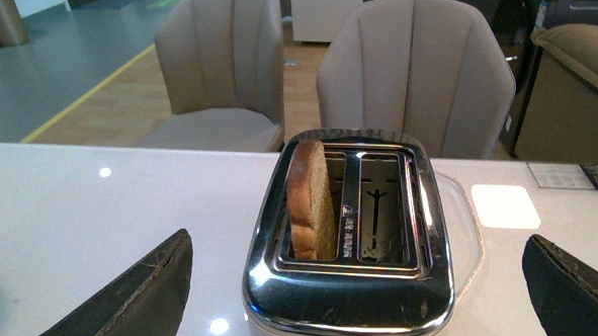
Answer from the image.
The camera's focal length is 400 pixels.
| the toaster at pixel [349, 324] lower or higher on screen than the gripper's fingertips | lower |
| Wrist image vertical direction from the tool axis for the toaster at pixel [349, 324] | down |
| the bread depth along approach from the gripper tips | 17 cm |
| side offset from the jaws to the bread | 2 cm left |
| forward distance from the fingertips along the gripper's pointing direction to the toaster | 9 cm |
